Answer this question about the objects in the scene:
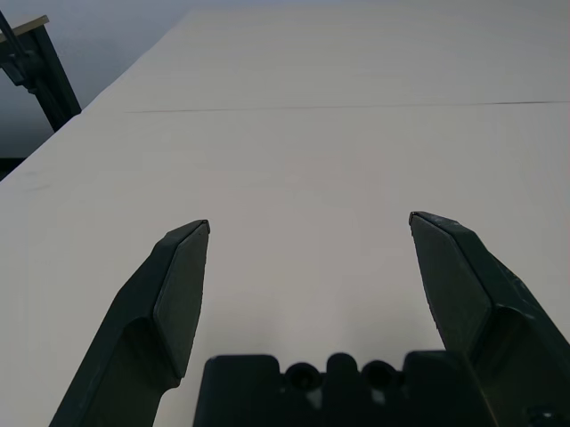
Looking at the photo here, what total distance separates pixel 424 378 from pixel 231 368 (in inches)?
1.36

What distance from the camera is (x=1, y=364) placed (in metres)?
0.18

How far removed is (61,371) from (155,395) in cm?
13.3

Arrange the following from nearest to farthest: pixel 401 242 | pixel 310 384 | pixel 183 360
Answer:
pixel 310 384 < pixel 183 360 < pixel 401 242

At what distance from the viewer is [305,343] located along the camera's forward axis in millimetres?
186

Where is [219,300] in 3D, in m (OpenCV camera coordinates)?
(-0.039, 0.051, 0.209)

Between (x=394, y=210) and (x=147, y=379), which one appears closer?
(x=147, y=379)

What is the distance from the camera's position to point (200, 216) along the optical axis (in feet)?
0.88

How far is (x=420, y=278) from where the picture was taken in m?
0.21

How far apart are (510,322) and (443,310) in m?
0.03

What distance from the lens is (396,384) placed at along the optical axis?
0.06m

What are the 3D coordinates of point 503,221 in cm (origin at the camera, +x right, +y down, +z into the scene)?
(15.6, 0.5, 25.1)

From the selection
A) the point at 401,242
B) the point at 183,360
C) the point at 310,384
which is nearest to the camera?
the point at 310,384

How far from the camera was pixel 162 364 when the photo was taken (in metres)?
0.08

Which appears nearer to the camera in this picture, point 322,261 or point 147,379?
point 147,379

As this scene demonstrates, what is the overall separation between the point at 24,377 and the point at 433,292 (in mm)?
201

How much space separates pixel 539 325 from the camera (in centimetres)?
6.8

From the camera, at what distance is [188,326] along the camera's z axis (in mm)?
98

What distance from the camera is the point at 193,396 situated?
16.7cm

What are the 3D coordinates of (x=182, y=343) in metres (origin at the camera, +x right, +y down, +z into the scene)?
(-0.027, 0.034, 0.091)

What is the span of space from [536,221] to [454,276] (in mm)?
209

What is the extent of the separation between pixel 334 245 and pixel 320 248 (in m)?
0.01

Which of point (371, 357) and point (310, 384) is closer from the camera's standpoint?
point (310, 384)
